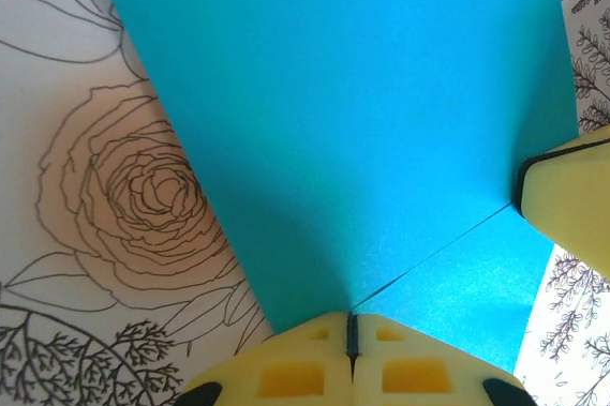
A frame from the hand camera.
Please report the distance between the fingertips and the teal paper sheet at pixel (359,79). Give it in cm. Leave out the unit.
=> 5.6
